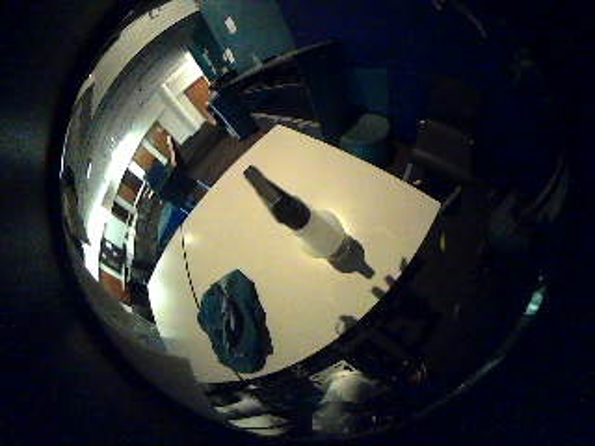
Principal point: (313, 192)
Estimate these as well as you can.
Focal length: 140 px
For this image, determine the depth of point (x=350, y=266). I need it in cm. A rough figure will do. Tell me briefly.
=> Measured from the camera, point (x=350, y=266) is 30 centimetres away.
For this image, determine the depth of point (x=356, y=75). I need it in cm. A rough figure will do. Tell me briefly.
=> Measured from the camera, point (x=356, y=75) is 103 centimetres away.
For this image, determine the depth of point (x=413, y=272). I need it in cm. A rough figure will do. Tell me briefly.
=> Measured from the camera, point (x=413, y=272) is 82 centimetres away.
For this image, determine the depth of point (x=330, y=214). I need it in cm. A rough figure will do. Tell me briefly.
=> Measured from the camera, point (x=330, y=214) is 23 centimetres away.
For this image, determine the depth of point (x=242, y=218). I need it in cm. A rough figure will do. Tell me briefly.
=> Measured from the camera, point (x=242, y=218) is 48 centimetres away.
For this image, determine the depth of point (x=212, y=171). I need it in cm. A rough figure will do. Tell me briefly.
=> Measured from the camera, point (x=212, y=171) is 244 centimetres away.
